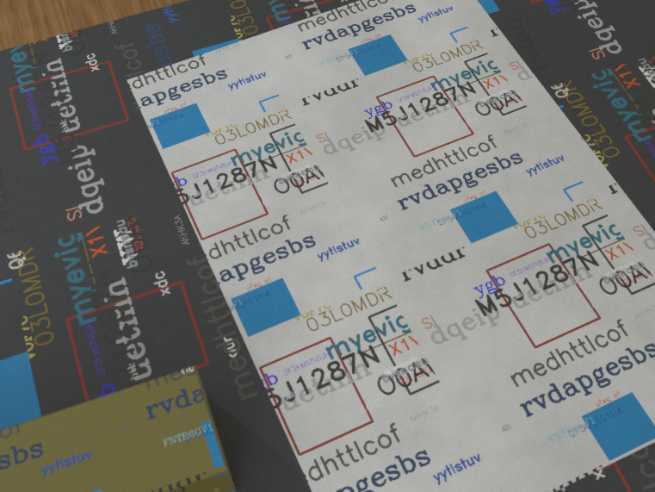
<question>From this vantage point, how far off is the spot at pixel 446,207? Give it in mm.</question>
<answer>439 mm</answer>
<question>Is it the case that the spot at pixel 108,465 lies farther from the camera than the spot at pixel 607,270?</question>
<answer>no</answer>
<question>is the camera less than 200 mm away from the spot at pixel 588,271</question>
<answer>no</answer>
